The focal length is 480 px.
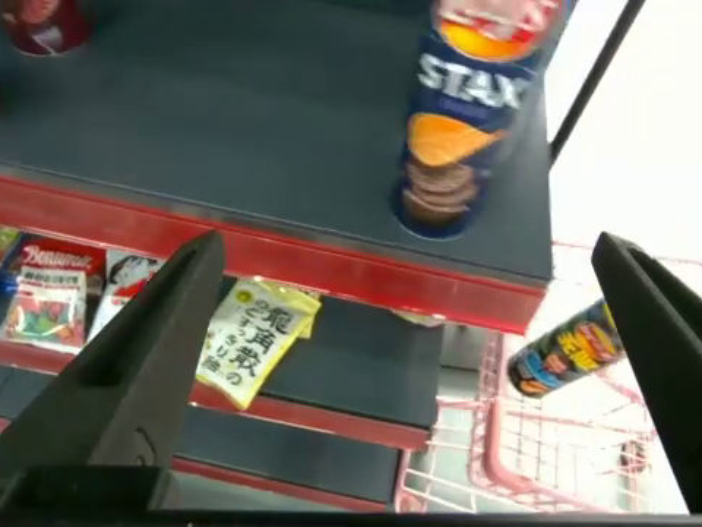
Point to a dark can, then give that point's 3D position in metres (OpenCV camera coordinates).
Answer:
(569, 352), at (0.243, 0.099, 0.522)

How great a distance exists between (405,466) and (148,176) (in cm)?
87.6

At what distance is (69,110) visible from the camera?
38.1cm

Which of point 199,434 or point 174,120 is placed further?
point 199,434

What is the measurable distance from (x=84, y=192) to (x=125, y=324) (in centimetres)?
29.5

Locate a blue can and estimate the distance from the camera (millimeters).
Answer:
(468, 117), 239 millimeters

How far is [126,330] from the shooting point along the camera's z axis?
88 millimetres

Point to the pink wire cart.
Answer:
(489,439)

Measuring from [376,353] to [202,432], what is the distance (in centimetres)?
52.7

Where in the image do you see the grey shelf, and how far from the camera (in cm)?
[225,117], 38.9 cm

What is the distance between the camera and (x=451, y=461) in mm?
1170

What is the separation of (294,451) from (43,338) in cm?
54.9

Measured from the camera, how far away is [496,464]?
1.507 ft

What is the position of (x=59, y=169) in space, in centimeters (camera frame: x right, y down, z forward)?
(-20.4, -6.6, 34.5)

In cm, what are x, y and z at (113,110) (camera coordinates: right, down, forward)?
(-18.6, -12.0, 38.5)

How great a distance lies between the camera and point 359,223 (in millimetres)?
333

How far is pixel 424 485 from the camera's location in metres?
1.09

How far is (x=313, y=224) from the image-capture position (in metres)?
0.33

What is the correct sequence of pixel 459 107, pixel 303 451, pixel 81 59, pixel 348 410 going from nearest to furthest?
pixel 459 107
pixel 81 59
pixel 348 410
pixel 303 451

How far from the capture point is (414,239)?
328 millimetres

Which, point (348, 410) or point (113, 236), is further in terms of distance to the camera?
point (348, 410)
